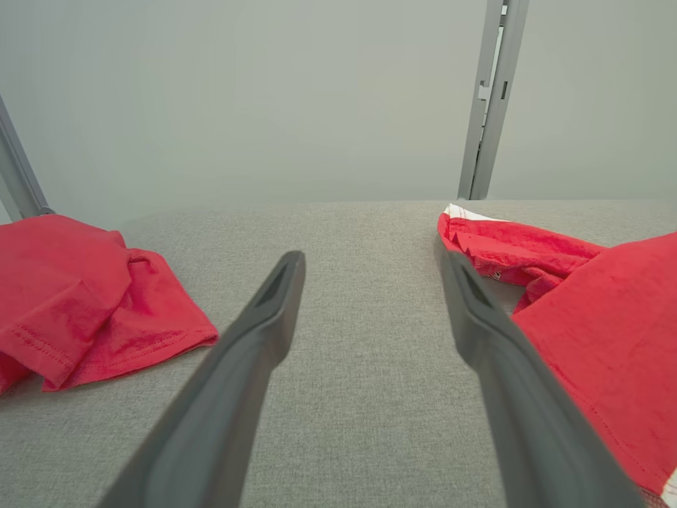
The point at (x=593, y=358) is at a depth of twenty-two centimetres.
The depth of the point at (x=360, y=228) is forty-two centimetres.
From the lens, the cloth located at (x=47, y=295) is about twenty-five centimetres away.
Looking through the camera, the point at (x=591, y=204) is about forty-nine centimetres away.
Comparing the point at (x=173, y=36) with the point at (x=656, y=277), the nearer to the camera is the point at (x=656, y=277).
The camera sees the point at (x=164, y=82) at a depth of sixty-nine centimetres.
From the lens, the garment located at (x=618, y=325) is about twenty-three centimetres away.
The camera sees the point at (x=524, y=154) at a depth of seventy-six centimetres.
